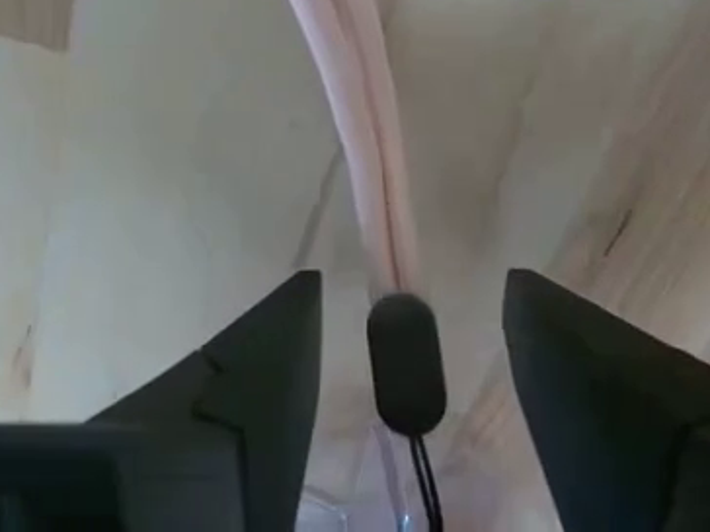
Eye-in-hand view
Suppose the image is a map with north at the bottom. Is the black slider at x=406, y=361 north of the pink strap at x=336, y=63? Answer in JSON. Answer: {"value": "yes"}
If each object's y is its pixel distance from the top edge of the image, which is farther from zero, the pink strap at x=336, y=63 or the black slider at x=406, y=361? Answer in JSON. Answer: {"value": "the black slider"}
